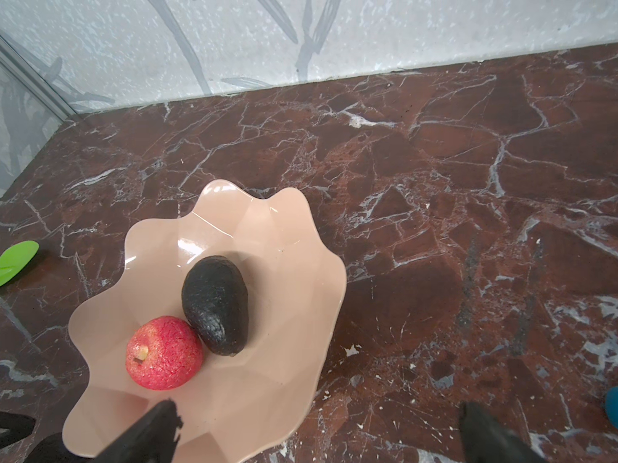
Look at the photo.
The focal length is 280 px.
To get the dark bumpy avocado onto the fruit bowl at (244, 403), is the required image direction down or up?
Down
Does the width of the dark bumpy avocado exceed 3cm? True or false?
True
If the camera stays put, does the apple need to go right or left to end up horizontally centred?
Right
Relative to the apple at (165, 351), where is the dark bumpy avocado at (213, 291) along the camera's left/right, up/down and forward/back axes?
3.1cm to the right; 4.2cm up; 2.2cm forward
